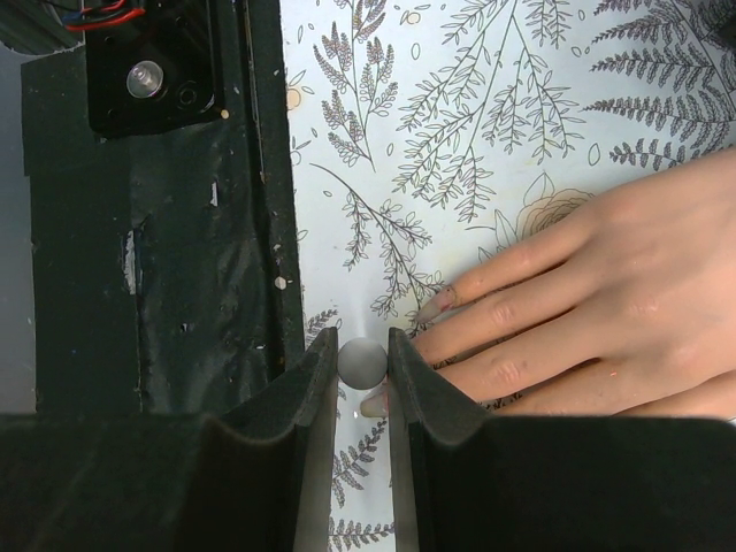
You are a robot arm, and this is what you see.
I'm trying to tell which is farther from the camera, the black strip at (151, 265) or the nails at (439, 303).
the black strip
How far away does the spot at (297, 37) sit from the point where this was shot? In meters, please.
0.213 m
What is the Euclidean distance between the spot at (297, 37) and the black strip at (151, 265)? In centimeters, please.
12.9 cm
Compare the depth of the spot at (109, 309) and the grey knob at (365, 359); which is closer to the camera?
the grey knob at (365, 359)
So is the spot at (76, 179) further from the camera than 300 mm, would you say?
nope
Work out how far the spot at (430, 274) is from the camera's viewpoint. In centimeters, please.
18.8 cm
